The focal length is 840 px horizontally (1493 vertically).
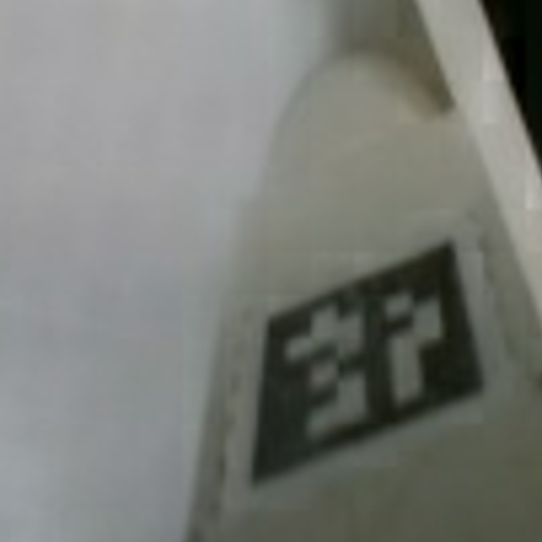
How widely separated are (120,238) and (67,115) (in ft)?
0.04

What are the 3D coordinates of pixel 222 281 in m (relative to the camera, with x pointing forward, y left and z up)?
(0.142, 0.008, -0.001)

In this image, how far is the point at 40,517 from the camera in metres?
0.15

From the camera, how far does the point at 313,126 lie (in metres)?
0.13

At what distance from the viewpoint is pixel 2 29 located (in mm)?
136

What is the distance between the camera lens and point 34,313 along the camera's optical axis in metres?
0.14

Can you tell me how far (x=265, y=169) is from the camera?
5.37 inches

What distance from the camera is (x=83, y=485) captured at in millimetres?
151

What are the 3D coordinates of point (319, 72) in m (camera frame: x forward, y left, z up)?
(0.133, -0.008, 0.018)

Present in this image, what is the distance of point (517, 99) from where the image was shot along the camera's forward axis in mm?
131

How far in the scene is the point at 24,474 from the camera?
15.2 cm

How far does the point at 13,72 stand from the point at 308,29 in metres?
0.05

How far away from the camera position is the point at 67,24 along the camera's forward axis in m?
0.14

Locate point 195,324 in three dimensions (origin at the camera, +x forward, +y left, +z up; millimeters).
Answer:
(144, 12, -5)

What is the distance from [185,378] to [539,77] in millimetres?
65
